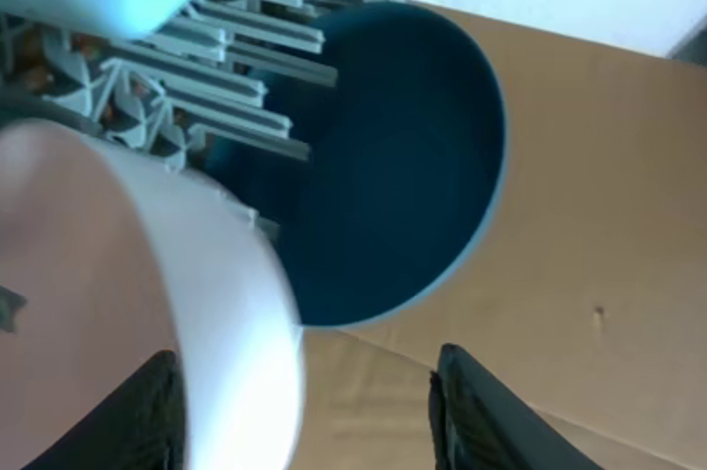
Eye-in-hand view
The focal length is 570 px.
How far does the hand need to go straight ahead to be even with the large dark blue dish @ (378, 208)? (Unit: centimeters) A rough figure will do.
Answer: ~23 cm
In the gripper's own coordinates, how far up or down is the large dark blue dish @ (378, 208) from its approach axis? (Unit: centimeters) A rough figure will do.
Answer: Down by 8 cm
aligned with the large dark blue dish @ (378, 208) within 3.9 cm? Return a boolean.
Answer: False
